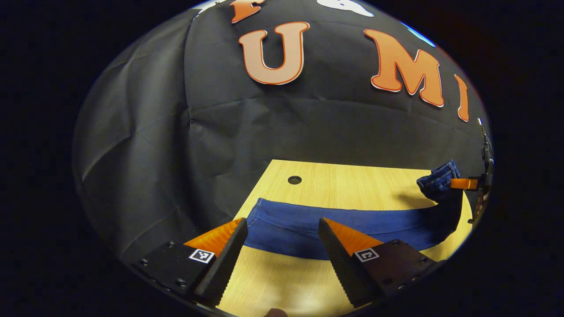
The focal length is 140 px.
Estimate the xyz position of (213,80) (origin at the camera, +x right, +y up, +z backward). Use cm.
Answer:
(-24.5, 32.8, -37.7)

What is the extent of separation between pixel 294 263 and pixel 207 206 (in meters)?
0.548

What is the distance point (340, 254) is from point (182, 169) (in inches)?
24.63

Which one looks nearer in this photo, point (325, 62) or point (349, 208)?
point (325, 62)

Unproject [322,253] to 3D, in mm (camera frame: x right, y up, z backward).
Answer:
(94, -247, -256)

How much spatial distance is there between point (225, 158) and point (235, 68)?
422 mm

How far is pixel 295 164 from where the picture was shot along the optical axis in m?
0.601

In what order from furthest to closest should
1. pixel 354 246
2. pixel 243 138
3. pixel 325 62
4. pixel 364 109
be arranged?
pixel 243 138, pixel 364 109, pixel 325 62, pixel 354 246

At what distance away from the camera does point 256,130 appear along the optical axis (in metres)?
0.517

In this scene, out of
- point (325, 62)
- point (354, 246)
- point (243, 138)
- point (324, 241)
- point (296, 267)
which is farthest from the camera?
point (243, 138)

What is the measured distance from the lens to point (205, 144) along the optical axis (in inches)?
21.44

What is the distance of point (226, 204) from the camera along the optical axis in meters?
0.662

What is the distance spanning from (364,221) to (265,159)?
1.552 ft

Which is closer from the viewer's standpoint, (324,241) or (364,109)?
(324,241)

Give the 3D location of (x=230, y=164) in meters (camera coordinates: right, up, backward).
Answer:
(-0.235, -0.011, -0.611)

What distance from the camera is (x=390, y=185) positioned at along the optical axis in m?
0.457

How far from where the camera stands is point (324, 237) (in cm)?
12.1

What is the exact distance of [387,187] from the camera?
45.0 centimetres

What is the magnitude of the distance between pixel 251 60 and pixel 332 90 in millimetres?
275

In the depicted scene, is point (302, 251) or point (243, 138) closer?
point (302, 251)

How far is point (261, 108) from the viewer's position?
0.448 metres

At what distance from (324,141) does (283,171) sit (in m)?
0.210

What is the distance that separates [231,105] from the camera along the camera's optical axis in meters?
0.447
